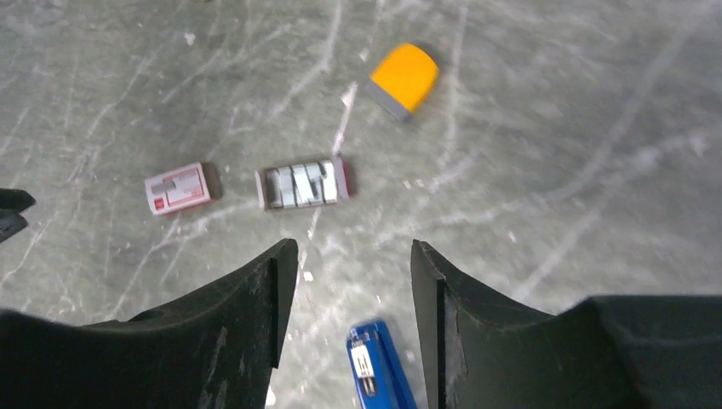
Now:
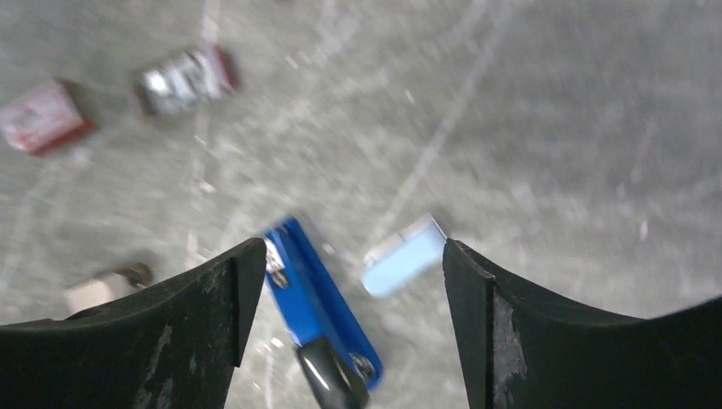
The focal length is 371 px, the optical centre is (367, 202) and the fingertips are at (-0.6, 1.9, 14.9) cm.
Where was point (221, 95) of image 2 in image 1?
[337, 199]
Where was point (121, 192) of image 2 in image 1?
[228, 263]
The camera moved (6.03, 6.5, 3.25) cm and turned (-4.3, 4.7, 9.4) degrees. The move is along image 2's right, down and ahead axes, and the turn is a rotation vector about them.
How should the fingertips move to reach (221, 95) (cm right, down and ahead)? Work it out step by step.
Match in image 1: (337, 199)
Lens distortion: small
Without the rotation = (337, 199) rotated by (4.3, -4.7, -9.4) degrees = (304, 179)
Disparity in y = 179 − 95 = 84 px
Pixels from centre = 179 − 202 = -23 px
Depth = (focal length × move down − pixels from centre × move ahead) / disparity = (371 × 6.5 − (-23) × 3.25) / 84 = (2411.5 − (-74.75)) / 84 = 2486.25 / 84 = 29.6 cm
Right of the camera = (x − centre x) × depth / focal length = (221 − 367) × 29.6 / 371 = -11.6 cm
Down from the camera = (y − centre y) × depth / focal length = (95 − 202) × 29.6 / 371 = -8.5 cm
From the fingertips = (right, down, depth) − fingertips = (-11.6, -8.5, 29.6) − (-0.6, 1.9, 14.9) = (-11.0, -10.4, 14.7) cm
If I closed now, would that point be between the fingertips? no
